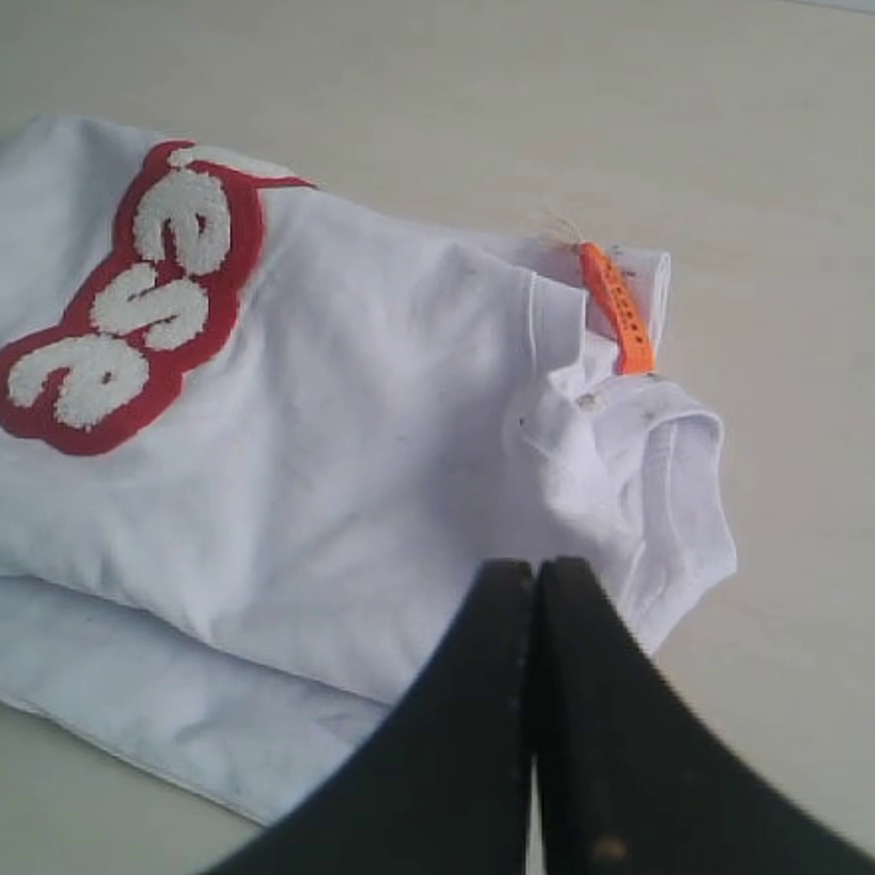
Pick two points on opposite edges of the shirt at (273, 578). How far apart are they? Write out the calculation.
True span ≈ 20.1 cm
Edge pixels: (220, 802), (364, 206)
Apparent span = √((364 − 220)² + (802 − 206)²) = 613 px
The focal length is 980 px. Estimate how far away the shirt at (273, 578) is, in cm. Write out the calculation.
Depth = focal length × true span ÷ apparent span = 980 × 20.1 ÷ 613 = 32.1 cm
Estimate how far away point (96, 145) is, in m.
0.417
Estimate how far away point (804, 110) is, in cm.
47.2
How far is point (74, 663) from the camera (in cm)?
29.4
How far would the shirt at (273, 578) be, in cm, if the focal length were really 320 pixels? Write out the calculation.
Depth = focal length × true span ÷ apparent span = 320 × 20.1 ÷ 613 = 10.5 cm
